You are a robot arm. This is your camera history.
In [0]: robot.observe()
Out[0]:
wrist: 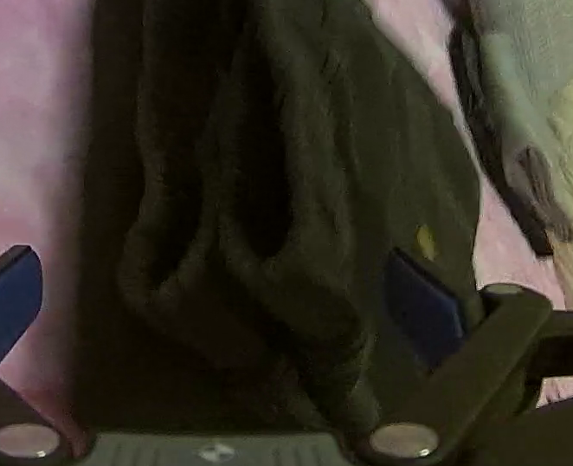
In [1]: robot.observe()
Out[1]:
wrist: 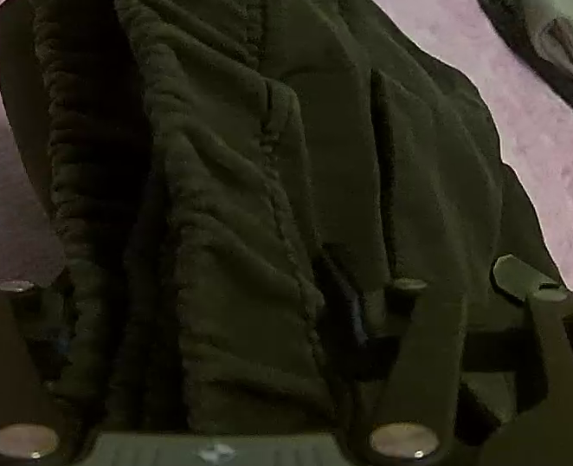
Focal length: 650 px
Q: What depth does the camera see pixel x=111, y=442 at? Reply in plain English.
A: It's about 67 mm away.
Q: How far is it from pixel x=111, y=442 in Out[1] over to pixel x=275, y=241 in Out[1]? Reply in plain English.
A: Close to 53 mm.
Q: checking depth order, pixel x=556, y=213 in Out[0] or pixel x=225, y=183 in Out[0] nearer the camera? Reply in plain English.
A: Pixel x=225, y=183 in Out[0], by the look of it.
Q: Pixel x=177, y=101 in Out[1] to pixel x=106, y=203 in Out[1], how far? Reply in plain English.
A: I get 25 mm.
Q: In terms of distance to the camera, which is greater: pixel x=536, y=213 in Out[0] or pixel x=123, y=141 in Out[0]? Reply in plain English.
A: That's pixel x=536, y=213 in Out[0].
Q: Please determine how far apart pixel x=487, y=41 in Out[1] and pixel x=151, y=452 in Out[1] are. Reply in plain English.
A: roughly 724 mm
